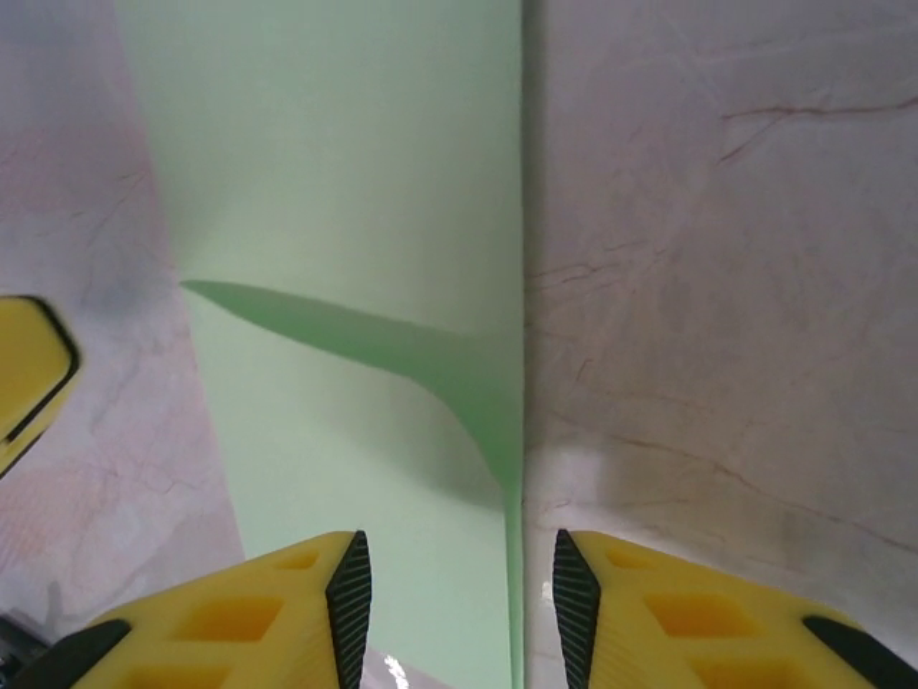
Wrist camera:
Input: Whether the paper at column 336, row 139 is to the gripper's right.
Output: No
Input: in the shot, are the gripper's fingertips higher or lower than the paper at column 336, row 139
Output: Lower
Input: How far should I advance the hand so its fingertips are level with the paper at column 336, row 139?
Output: 4.2 cm
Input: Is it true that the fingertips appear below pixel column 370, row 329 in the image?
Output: Yes
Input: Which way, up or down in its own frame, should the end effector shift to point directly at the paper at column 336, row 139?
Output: Up
